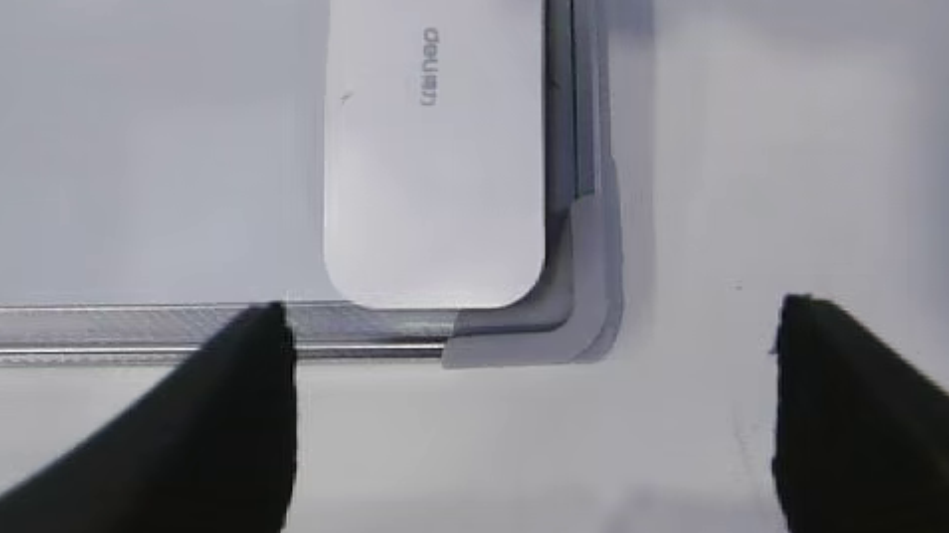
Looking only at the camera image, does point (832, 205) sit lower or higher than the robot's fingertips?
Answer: Higher.
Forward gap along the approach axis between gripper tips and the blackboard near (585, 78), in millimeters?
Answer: 180 millimeters.
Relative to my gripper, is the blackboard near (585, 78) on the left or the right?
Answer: Right.
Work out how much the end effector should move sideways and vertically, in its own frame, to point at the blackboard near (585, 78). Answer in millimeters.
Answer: Right by 20 millimeters, down by 28 millimeters.
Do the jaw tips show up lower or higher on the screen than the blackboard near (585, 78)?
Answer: Lower.
